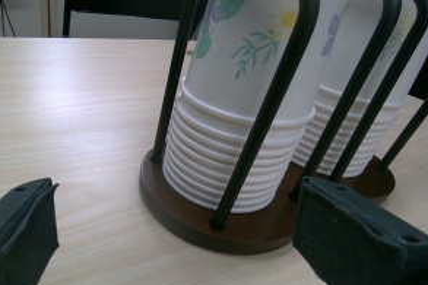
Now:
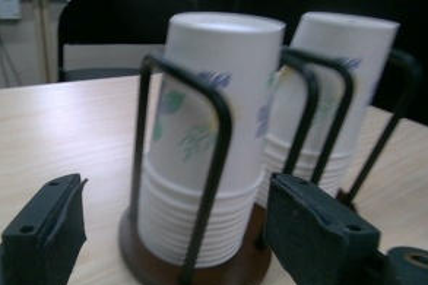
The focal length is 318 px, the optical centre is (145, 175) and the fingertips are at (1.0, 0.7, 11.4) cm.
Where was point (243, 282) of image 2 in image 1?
[278, 232]
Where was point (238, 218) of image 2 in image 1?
[285, 156]
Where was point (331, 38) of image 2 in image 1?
out of view
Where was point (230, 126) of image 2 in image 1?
[314, 21]
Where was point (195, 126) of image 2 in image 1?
[255, 32]
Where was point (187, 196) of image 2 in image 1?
[236, 123]
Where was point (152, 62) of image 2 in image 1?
out of view
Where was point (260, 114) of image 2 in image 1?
[332, 25]
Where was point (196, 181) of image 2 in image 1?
[249, 104]
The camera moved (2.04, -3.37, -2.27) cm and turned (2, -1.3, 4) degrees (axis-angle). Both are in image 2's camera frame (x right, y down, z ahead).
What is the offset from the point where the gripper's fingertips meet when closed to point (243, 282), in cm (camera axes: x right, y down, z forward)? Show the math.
In image 1: (278, 232)
Lens distortion: small
Corrected for the turn = (278, 232) rotated by (-2, 1.3, -4) degrees = (292, 234)
Parallax in x = 292 − 243 = 49 px
Pixels from centre = 292 − 145 = 147 px
Depth = (focal length × move right − pixels from centre × move ahead) / parallax = (318 × 2.04 − 147 × (-2.27)) / 49 = (648.72 − (-333.69)) / 49 = 982.41 / 49 = 20.0 cm
Right of the camera = (x − centre x) × depth / focal length = (243 − 145) × 20.0 / 318 = 6.2 cm
Down from the camera = (y − centre y) × depth / focal length = (282 − 175) × 20.0 / 318 = 6.7 cm
Offset = (right, down, depth) − fingertips = (6.2, 6.7, 20.0) − (1.0, 0.7, 11.4) = (5.2, 6.0, 8.6) cm
Between the fingers? no
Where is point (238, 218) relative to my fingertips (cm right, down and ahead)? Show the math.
In image 1: (285, 156)
Lens distortion: small
Corrected for the turn = (285, 156) rotated by (-2, 1.3, -4) degrees = (292, 157)
Parallax in y = 157 − 218 = -61 px
Pixels from centre = 157 − 175 = -18 px
Depth = (focal length × move down − pixels from centre × move ahead) / parallax = (318 × (-3.37) − (-18) × (-2.27)) / (-61) = (-1071.66 − 40.86) / (-61) = -1112.52 / (-61) = 18.2 cm
Right of the camera = (x − centre x) × depth / focal length = (238 − 145) × 18.2 / 318 = 5.3 cm
Down from the camera = (y − centre y) × depth / focal length = (218 − 175) × 18.2 / 318 = 2.5 cm
Offset = (right, down, depth) − fingertips = (5.3, 2.5, 18.2) − (1.0, 0.7, 11.4) = (4.3, 1.8, 6.8) cm
Between the fingers? no
